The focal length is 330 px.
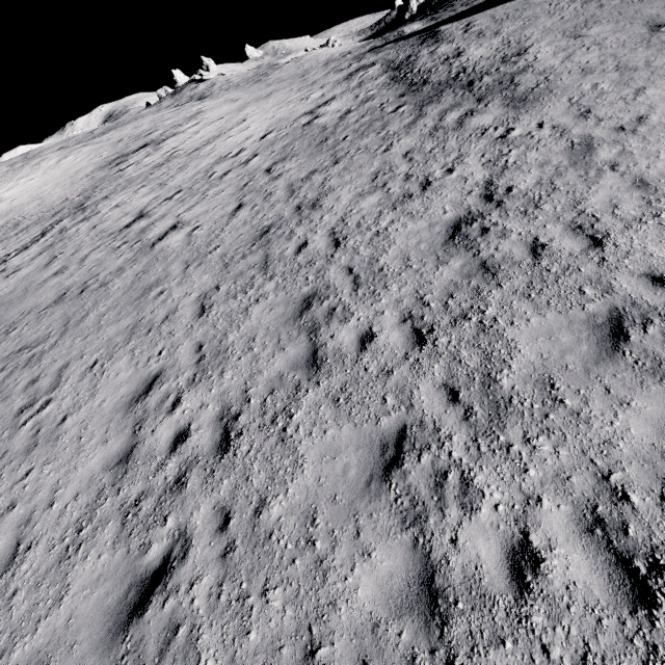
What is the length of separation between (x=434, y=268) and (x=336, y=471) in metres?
4.86

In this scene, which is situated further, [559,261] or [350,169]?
[350,169]

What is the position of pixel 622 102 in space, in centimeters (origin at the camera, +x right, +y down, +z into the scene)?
(846, -671, 969)

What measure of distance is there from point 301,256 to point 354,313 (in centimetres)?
297

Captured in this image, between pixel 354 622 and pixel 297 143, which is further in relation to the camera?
pixel 297 143

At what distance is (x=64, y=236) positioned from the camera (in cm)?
1579

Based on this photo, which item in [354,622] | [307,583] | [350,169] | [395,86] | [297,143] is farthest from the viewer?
[395,86]

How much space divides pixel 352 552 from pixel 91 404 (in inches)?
272

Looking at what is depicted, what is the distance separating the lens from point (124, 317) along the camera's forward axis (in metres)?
9.84

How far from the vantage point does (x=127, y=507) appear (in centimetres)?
584

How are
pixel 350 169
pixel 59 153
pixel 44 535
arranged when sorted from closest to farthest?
pixel 44 535 < pixel 350 169 < pixel 59 153

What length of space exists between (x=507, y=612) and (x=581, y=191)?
852 cm

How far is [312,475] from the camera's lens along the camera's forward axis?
17.2 feet

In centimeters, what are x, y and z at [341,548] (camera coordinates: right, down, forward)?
(12, 289, 446)

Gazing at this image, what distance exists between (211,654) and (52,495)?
4633 millimetres

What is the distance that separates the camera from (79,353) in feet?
30.5

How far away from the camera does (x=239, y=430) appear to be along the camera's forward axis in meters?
6.21

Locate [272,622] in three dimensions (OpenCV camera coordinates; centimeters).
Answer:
(-74, 362, 414)

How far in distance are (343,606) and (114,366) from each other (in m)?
7.63

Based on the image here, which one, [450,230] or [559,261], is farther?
[450,230]

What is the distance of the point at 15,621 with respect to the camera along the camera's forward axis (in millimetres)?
5066

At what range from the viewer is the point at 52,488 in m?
6.54

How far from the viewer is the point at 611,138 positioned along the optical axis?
8734 millimetres
